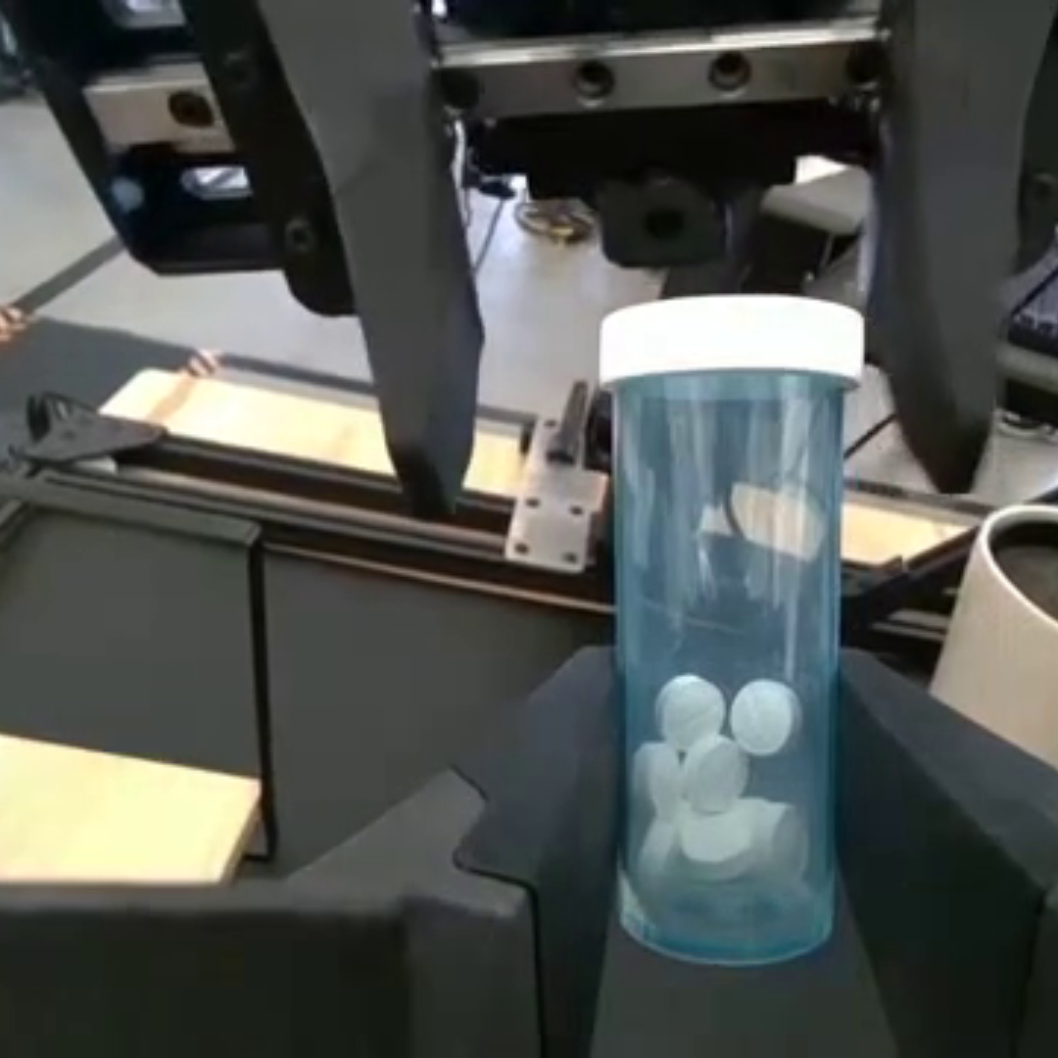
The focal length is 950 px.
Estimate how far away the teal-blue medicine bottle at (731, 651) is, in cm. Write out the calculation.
Actual size: about 6.3 cm
Opposite edges: (731, 298), (731, 962)
Apparent size = 962 - 298 = 664 px
Depth = focal length * actual size / apparent size = 950 * 6.3 / 664 = 9.0 cm
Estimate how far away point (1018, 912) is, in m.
0.061
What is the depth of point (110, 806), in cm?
37.0
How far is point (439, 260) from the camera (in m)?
0.106
